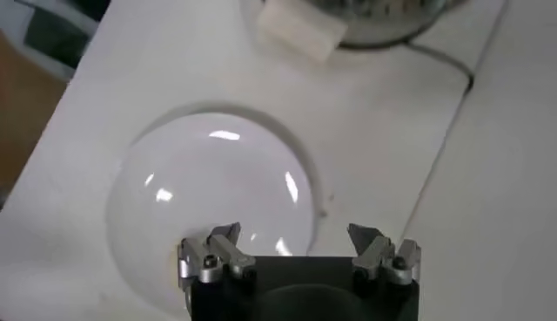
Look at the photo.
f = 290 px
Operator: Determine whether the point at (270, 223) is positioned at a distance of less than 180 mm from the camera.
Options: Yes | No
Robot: No
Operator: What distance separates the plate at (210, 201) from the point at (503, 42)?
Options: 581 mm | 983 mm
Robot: 581 mm
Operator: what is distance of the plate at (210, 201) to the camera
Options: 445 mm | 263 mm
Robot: 445 mm
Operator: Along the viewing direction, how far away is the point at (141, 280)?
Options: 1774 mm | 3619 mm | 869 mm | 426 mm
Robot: 426 mm
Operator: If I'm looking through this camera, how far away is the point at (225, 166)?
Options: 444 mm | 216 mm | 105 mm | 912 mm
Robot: 444 mm
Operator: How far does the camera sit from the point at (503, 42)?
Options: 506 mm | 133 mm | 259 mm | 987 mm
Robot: 506 mm
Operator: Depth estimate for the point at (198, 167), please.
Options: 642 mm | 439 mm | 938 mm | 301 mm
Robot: 439 mm
